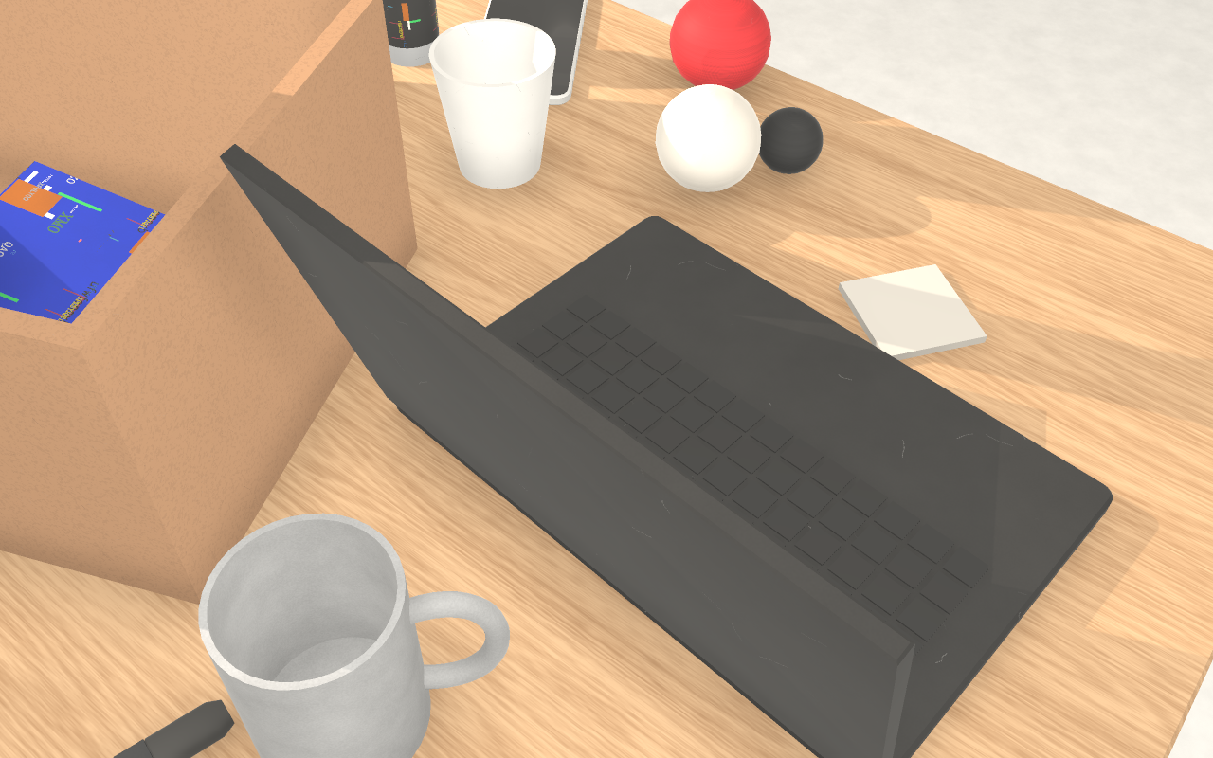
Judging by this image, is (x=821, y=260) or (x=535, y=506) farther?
(x=821, y=260)

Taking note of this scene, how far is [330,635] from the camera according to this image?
1.632ft

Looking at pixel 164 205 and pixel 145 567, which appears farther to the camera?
pixel 164 205

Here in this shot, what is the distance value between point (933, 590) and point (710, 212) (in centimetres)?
29.7

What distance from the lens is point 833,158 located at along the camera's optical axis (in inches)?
29.68

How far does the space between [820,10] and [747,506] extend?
7.550ft

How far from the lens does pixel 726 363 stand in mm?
608

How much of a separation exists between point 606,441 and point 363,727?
16.7 cm

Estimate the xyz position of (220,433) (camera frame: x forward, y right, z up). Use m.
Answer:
(0.498, -0.172, -0.024)

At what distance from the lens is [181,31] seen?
1.969 ft

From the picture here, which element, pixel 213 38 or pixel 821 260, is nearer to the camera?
pixel 213 38

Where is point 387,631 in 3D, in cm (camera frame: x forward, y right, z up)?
(40.2, -7.9, -9.1)

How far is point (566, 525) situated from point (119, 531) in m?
0.193

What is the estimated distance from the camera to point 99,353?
40.1 cm

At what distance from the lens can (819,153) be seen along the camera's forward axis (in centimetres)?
72.4

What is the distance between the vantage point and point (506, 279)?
0.667 m

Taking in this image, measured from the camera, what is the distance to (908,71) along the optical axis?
96.12 inches
